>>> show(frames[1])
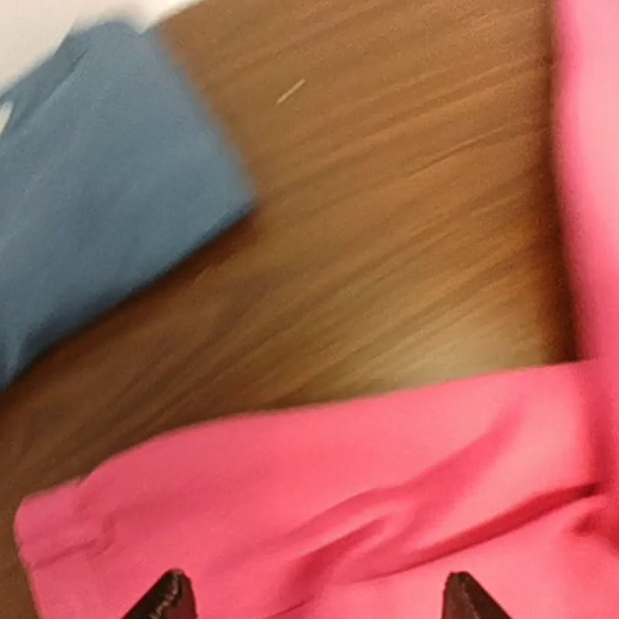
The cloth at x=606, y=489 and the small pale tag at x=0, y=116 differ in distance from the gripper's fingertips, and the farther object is the small pale tag.
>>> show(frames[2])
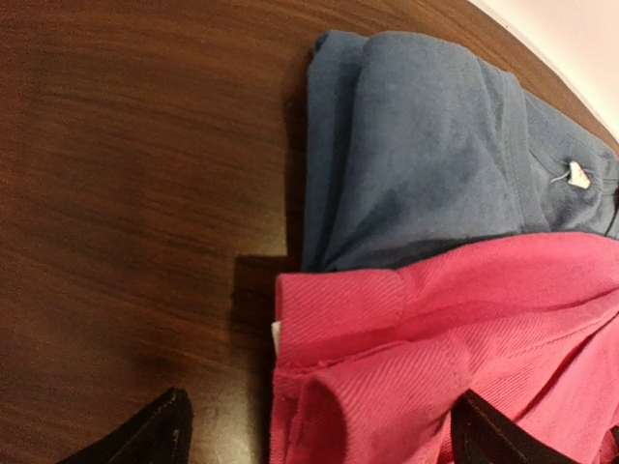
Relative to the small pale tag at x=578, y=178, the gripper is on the left.
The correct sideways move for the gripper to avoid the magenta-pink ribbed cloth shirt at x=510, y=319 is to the left.
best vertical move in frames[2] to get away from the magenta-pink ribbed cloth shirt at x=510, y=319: down
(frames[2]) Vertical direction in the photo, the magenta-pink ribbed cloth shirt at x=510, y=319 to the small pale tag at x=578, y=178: up.
